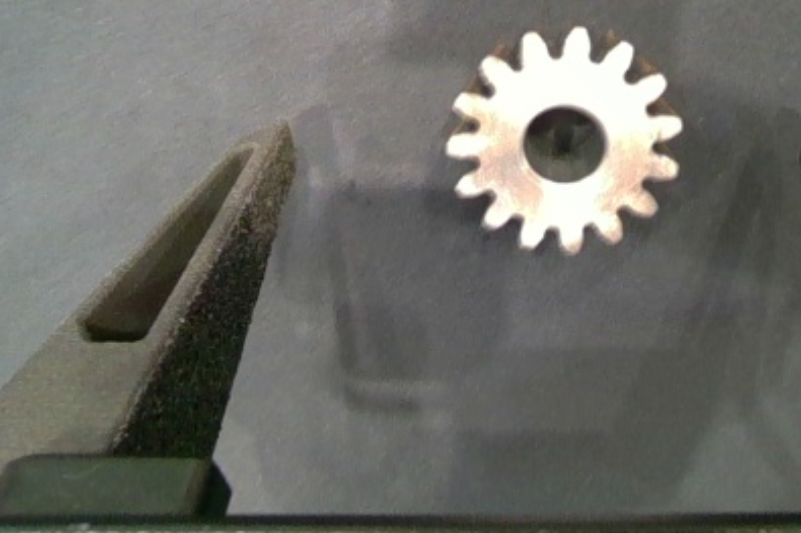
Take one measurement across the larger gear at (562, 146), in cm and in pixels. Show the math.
Real size: about 3.7 cm
Opposite edges: (552, 227), (578, 28)
Size in the image = sqrt((578 - 552)^2 + (227 - 28)^2) = 201 px
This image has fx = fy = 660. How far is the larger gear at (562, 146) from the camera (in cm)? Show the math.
Depth = focal length * real size / size in the image = 660 * 3.7 / 201 = 12.1 cm
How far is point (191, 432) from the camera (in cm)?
8.2
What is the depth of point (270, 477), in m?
0.180
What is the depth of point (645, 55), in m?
0.138
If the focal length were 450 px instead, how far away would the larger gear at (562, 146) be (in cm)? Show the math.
Depth = focal length * real size / size in the image = 450 * 3.7 / 201 = 8.3 cm
